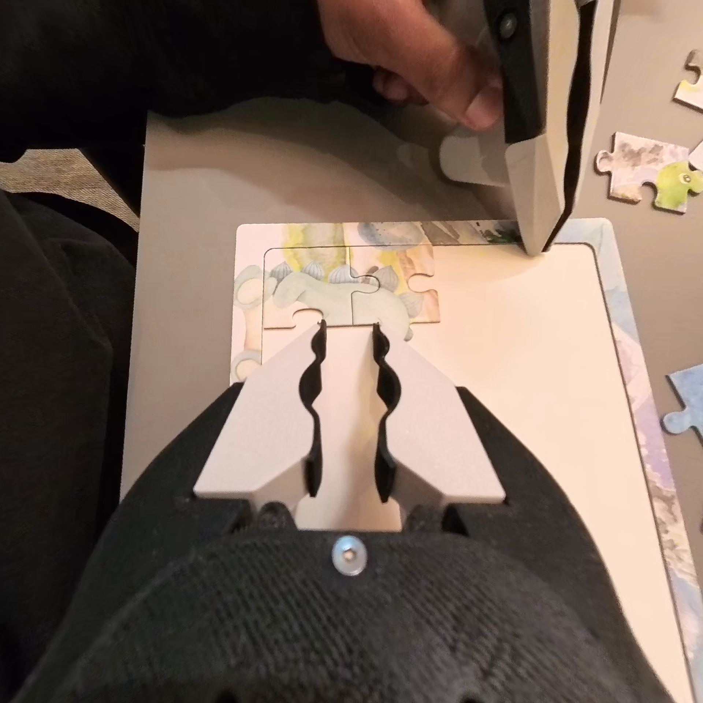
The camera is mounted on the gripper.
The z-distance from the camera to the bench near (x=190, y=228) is 167 millimetres.
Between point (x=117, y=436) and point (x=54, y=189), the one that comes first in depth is point (x=117, y=436).
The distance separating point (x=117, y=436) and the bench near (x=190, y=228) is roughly 116 millimetres.
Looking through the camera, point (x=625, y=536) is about 139 millimetres away.
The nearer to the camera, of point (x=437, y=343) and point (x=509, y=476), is point (x=509, y=476).
